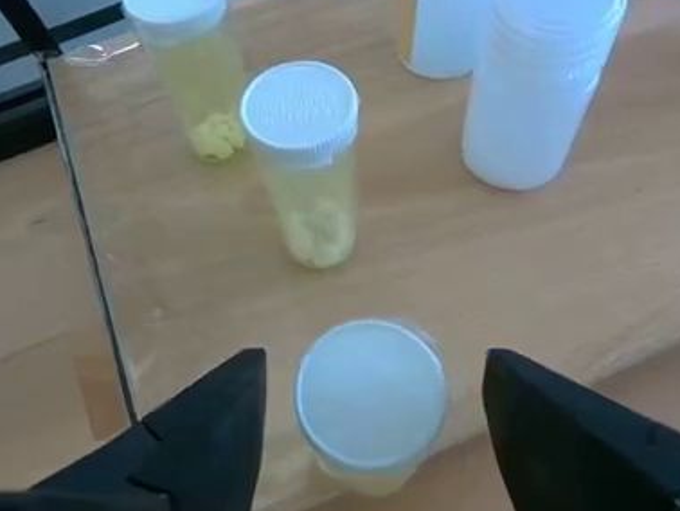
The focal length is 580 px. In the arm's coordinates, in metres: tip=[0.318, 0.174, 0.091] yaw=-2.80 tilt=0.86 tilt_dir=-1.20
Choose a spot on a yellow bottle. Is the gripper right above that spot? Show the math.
Yellow bottle: at (369, 403)
Where the gripper would land: (373, 382)
Gap right in the image ≈ -0.001 m
Gap up in the image ≈ -0.006 m
Image right, in the arm's axes = (cos(yaw), sin(yaw)) = (cos(-2.80), sin(-2.80)) = (-0.942, -0.335)
Image up, in the arm's axes = (-sin(yaw), cos(yaw)) = (0.335, -0.942)
Move = gap right × image right + gap up × image up = -0.001 × (-0.942, -0.335) + (-0.006) × (0.335, -0.942) = (-0.001, 0.006) m
New position = tip + move = (0.318, 0.174) + (-0.001, 0.006) = (0.317, 0.180) m
Length of the move = √((-0.001)² + 0.006²) = 0.006 m
Lined up (within 0.02 m)? 0.006 < 0.02, so yes
